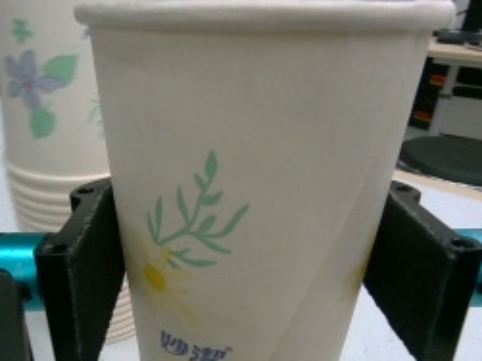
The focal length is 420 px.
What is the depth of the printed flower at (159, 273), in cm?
8.2
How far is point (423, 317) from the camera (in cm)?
7.9
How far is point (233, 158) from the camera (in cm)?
6.6
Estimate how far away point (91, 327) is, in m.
0.083
